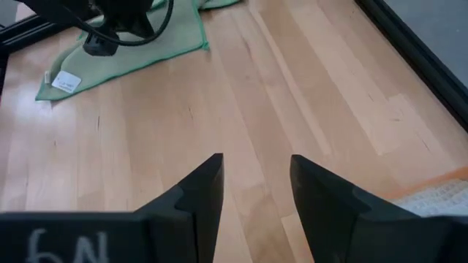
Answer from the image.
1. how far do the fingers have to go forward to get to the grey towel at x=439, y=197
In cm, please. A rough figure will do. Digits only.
9
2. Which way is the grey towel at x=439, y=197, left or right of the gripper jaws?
right
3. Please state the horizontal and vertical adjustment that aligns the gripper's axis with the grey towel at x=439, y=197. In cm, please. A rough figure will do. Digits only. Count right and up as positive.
[18, -8]
